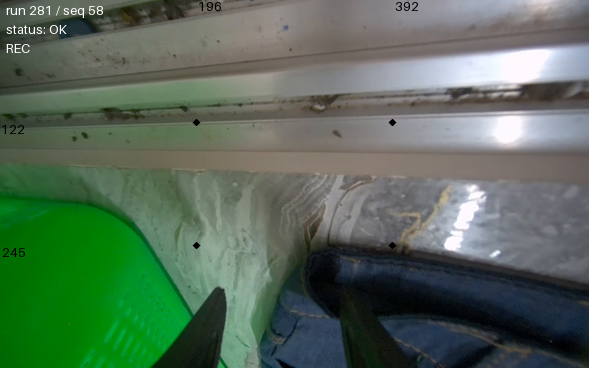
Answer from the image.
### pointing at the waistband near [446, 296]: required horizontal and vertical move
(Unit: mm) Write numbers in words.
Right by seventy-four millimetres, up by five millimetres

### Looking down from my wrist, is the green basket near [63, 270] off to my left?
Yes

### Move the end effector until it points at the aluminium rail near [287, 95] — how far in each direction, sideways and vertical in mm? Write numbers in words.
Right by four millimetres, up by seventy-nine millimetres

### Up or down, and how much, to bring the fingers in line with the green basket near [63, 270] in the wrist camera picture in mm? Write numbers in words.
Up by fifteen millimetres

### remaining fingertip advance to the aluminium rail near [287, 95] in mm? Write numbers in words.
Twenty-eight millimetres

